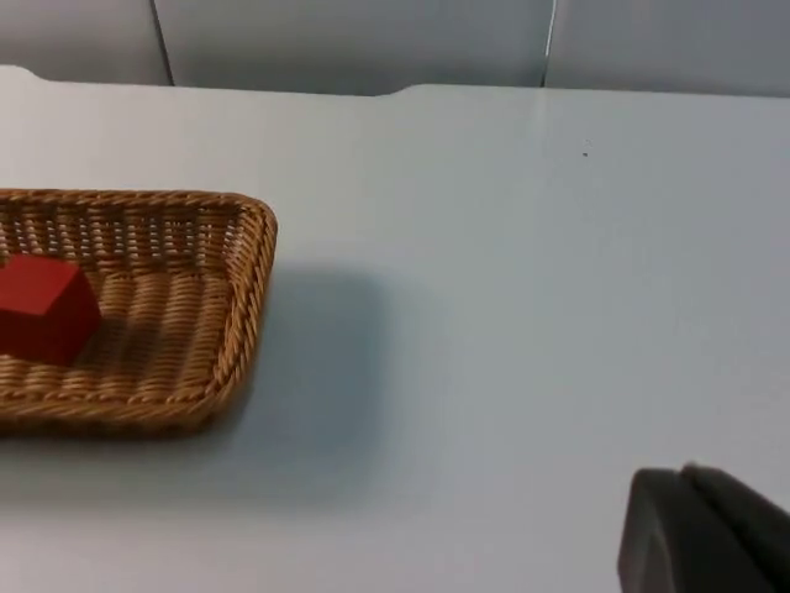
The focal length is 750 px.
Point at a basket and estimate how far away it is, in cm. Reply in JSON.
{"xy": [177, 262], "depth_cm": 56.9}
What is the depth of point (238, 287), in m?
0.505
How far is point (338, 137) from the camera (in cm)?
70.8
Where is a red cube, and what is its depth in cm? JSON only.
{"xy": [51, 315], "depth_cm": 48.4}
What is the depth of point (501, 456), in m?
0.470
